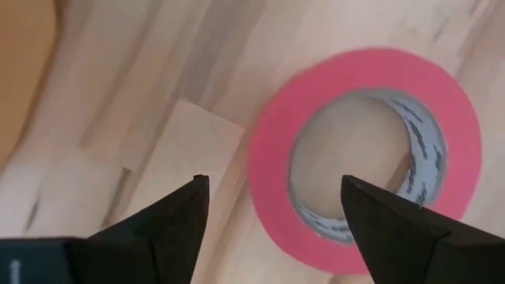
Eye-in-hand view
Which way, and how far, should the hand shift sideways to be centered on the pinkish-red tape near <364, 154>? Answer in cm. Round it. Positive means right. +6
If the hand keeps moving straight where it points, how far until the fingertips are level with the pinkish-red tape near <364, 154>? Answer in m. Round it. 0.05
